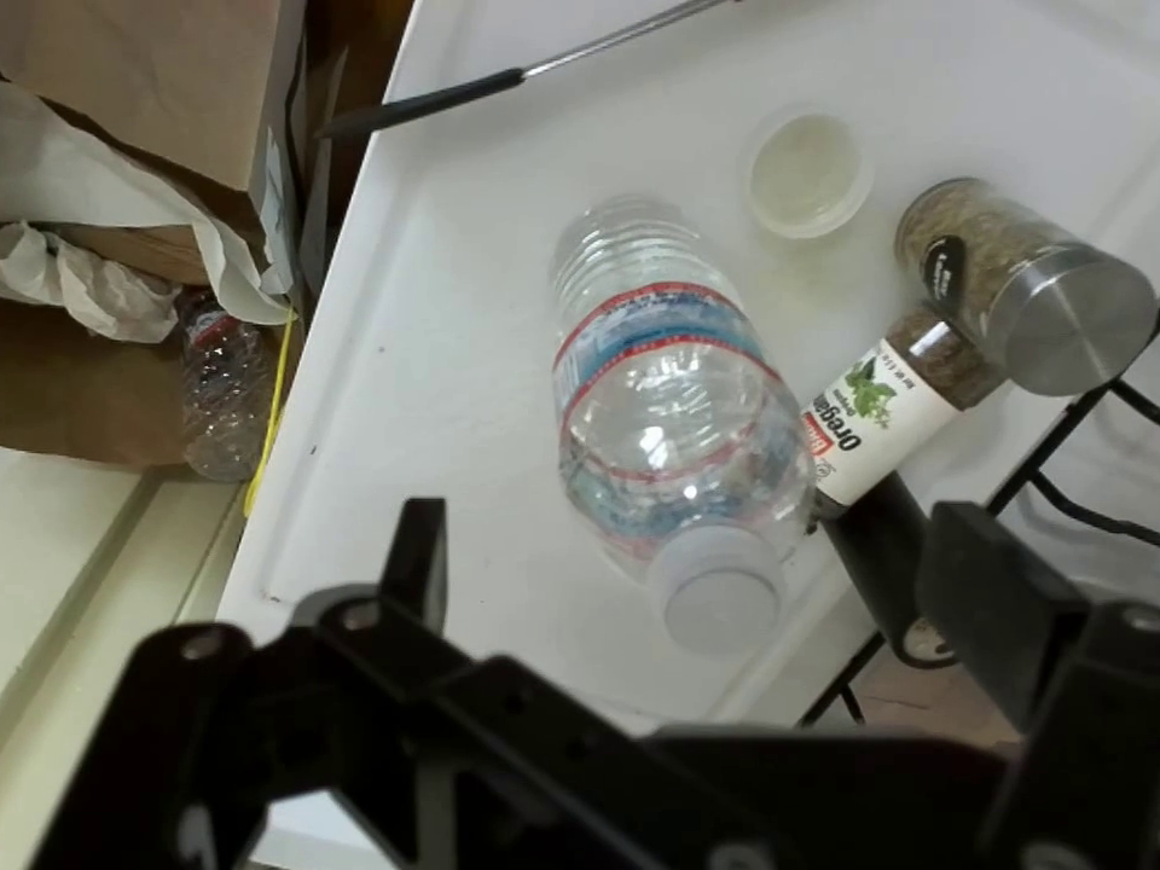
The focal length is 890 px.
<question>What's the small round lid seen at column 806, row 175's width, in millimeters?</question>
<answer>45 mm</answer>
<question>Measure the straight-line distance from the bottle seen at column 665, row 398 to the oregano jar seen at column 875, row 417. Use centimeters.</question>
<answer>16.9 cm</answer>
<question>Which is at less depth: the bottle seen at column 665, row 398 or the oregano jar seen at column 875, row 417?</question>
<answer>The bottle</answer>
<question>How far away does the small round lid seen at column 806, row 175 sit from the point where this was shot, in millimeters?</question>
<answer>324 mm</answer>
